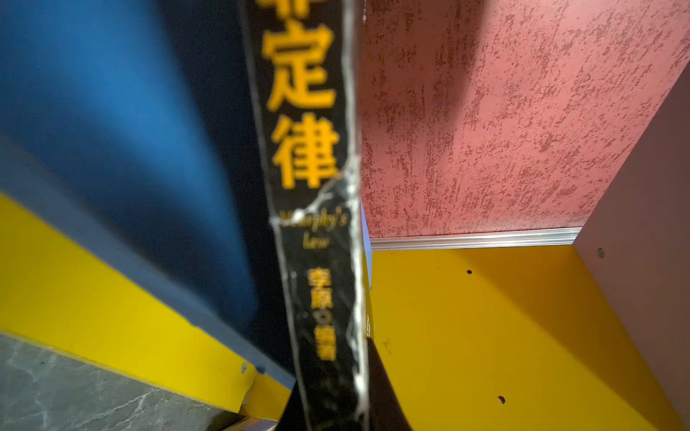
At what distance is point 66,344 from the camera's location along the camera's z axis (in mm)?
134

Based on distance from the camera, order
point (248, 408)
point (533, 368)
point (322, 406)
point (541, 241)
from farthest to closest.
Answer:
point (541, 241) > point (248, 408) > point (533, 368) > point (322, 406)

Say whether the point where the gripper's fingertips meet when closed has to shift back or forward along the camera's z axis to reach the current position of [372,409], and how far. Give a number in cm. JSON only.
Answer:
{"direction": "back", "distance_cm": 3.4}

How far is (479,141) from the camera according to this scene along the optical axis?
45.4 centimetres

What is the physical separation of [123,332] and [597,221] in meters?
0.443

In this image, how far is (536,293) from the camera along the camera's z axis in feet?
0.905

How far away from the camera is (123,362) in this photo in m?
0.159

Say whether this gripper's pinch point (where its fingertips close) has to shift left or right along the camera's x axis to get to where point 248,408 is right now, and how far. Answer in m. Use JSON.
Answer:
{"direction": "left", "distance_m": 0.104}

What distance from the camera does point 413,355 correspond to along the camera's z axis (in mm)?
267

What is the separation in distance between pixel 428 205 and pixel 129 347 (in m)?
0.614

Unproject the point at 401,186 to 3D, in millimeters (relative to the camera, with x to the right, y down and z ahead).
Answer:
(141, -62, 581)

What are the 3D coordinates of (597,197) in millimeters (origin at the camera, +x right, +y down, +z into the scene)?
(593, -37, 562)

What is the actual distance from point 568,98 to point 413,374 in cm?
44.1

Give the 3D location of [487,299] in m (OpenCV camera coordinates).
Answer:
(0.170, 0.093, 0.283)

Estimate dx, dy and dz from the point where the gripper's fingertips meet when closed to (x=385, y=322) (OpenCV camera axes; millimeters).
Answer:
(53, 73, 202)

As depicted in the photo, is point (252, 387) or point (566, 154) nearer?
point (252, 387)

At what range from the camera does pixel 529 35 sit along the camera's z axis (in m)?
0.310

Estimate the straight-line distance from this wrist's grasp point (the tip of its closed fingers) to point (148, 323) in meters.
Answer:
0.163

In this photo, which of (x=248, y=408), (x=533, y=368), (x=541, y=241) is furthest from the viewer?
(x=541, y=241)

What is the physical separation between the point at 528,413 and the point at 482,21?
404 mm

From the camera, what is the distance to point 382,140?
47.3cm

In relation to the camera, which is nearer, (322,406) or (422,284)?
(322,406)

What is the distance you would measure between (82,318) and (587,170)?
75.4cm

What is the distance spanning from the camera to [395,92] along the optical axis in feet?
1.284

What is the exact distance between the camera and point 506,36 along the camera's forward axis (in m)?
0.313

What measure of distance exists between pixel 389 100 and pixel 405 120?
4.9 cm

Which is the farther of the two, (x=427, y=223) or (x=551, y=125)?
(x=427, y=223)
